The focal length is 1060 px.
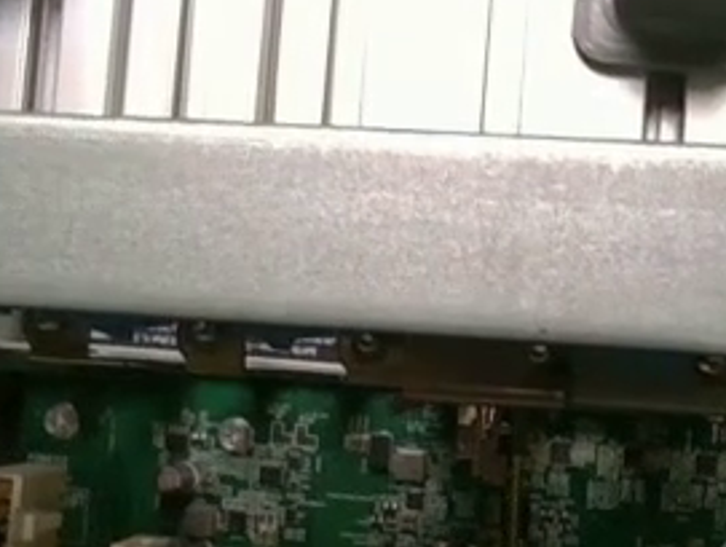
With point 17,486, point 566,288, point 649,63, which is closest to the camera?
point 566,288

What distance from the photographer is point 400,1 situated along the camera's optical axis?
0.839 ft

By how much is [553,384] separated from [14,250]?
6.3 cm

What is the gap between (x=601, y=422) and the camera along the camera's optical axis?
0.227 metres

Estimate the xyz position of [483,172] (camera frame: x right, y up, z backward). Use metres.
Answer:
(0.010, 0.008, -0.086)

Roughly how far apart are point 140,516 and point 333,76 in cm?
11.2

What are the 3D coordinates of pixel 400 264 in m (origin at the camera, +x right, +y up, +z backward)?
(0.003, 0.001, -0.087)

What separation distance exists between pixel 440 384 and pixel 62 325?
4.8cm

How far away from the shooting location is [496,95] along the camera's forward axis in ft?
0.819

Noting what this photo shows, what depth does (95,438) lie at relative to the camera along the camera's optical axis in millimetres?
244

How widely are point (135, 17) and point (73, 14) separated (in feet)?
0.051

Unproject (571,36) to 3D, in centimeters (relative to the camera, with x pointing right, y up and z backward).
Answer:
(4.9, 5.5, -24.9)

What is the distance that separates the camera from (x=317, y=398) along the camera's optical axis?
0.237 metres

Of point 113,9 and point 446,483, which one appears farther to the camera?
point 113,9

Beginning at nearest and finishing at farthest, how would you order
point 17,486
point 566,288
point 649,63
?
point 566,288 < point 17,486 < point 649,63

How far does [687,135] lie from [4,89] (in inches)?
6.47

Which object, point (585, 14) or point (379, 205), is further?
point (585, 14)

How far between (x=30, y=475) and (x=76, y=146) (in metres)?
0.153

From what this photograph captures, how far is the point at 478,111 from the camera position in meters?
0.250

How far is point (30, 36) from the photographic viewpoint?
0.875 feet

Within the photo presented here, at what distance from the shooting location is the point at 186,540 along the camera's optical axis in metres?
0.237

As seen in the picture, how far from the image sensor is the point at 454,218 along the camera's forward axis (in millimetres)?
86
